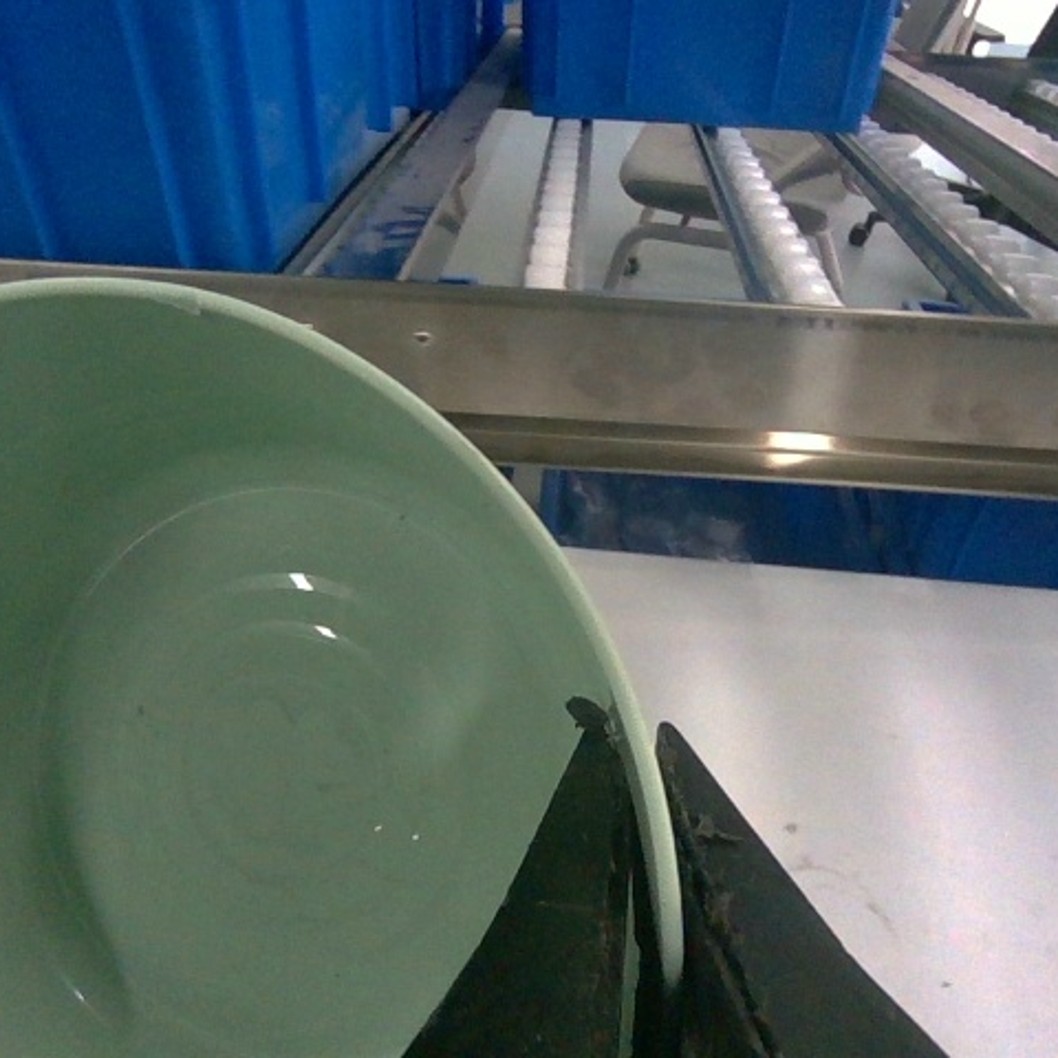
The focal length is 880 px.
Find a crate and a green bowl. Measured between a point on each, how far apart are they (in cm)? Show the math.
Crate: at (776, 65), depth ≈ 80.6 cm
Green bowl: at (212, 651), depth ≈ 12.6 cm
Offset across the image ≈ 52.4 cm
Depth offset = 80.6 - 12.6 = 68.0 cm
Distance = sqrt(offset across the image^2 + depth offset^2) = sqrt(52.4^2 + 68.0^2) = 85.8 cm
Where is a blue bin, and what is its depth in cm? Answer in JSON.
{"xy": [173, 133], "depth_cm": 38.2}
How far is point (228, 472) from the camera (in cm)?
11.6
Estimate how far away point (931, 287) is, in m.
0.66
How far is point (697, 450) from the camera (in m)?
0.47
